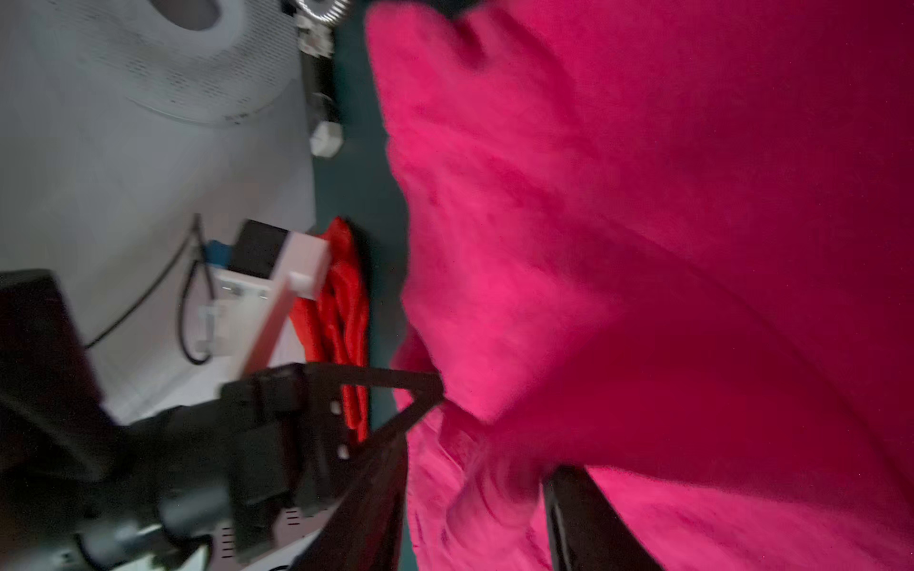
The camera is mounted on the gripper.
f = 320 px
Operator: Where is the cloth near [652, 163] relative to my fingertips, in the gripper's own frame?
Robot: Right 5.9 centimetres, up 7.4 centimetres and forward 4.2 centimetres.
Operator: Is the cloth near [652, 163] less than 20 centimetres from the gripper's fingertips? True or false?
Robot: True.
